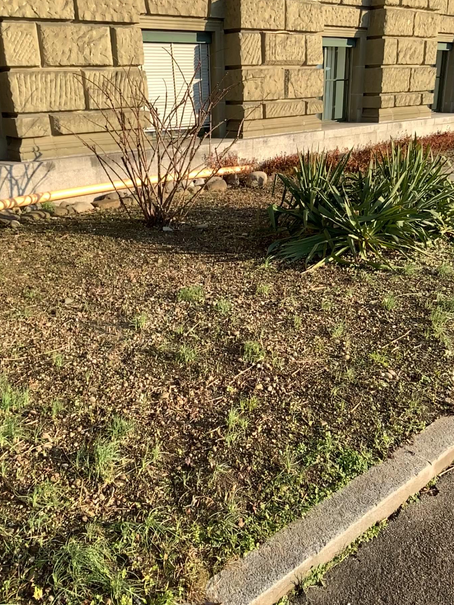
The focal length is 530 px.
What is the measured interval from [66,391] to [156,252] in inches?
86.8

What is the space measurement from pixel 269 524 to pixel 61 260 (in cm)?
313

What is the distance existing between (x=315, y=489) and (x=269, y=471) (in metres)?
0.18

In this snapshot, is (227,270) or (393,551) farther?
(227,270)

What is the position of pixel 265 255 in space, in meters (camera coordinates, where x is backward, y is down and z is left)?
(-4.53, -0.40, -0.32)

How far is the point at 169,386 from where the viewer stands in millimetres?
2700

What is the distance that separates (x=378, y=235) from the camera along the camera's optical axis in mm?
4606

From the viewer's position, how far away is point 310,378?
9.10ft

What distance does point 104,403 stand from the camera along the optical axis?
2525 mm

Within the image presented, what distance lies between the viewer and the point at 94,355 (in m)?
2.96

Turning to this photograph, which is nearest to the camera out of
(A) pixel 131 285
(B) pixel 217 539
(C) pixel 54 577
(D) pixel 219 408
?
(C) pixel 54 577

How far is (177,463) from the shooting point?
2141 mm

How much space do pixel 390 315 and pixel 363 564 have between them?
1.88m

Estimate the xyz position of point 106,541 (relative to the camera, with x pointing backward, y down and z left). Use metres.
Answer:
(-1.77, 0.79, 0.40)

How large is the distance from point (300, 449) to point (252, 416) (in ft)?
1.00

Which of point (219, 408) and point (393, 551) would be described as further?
point (219, 408)

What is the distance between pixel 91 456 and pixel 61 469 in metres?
0.13

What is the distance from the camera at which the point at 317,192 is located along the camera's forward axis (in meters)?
4.77

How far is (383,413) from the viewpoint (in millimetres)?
2485

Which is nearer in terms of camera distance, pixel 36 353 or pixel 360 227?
pixel 36 353

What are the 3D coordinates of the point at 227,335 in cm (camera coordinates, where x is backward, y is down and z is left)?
(-321, 20, 0)

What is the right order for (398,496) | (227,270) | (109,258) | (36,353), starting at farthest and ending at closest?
(109,258) → (227,270) → (36,353) → (398,496)

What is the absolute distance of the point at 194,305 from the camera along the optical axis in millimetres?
3602
